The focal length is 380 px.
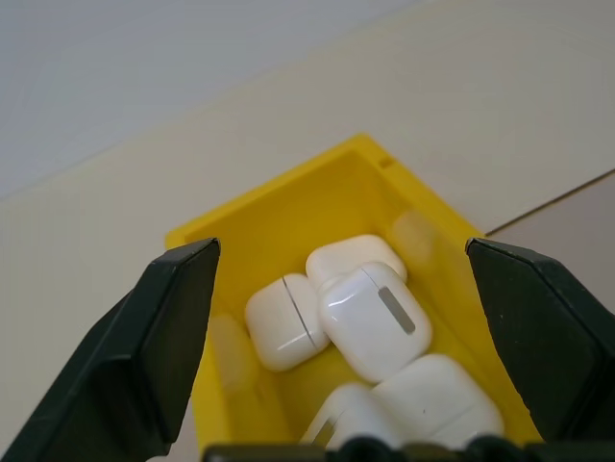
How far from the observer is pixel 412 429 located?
14.6 cm

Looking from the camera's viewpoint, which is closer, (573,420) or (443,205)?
(573,420)

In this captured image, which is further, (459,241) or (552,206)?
(552,206)

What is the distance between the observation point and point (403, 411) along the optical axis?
152mm

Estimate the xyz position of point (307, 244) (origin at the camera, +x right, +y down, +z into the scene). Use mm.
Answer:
(-1, 7, 212)

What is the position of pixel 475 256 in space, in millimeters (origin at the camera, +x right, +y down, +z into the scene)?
(44, 6, 98)

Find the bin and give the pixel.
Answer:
(288, 207)

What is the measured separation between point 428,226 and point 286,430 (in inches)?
4.42

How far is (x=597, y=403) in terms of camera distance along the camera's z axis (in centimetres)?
6.2

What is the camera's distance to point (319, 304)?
0.178 metres

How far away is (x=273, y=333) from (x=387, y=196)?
88 mm

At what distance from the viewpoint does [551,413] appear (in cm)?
7.0

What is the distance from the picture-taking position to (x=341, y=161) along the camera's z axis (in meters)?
0.194

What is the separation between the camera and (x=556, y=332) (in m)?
0.068

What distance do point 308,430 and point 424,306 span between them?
0.084 meters

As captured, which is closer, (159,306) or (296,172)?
(159,306)

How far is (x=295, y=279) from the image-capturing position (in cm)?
20.8

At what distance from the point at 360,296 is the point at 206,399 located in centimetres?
7.9
